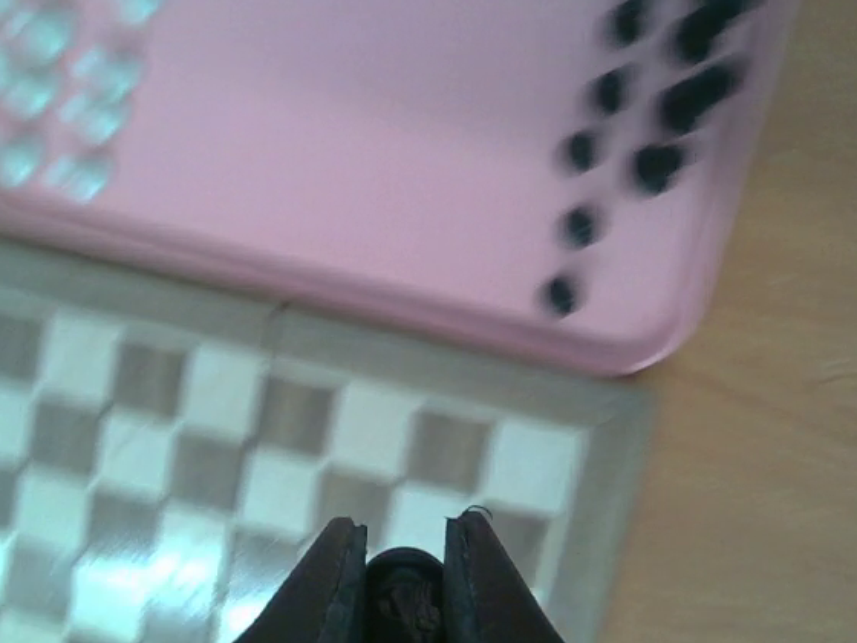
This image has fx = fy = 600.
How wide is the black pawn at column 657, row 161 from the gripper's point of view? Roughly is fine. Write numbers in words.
eighteen millimetres
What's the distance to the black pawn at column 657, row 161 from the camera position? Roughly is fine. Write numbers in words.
two hundred twenty-nine millimetres
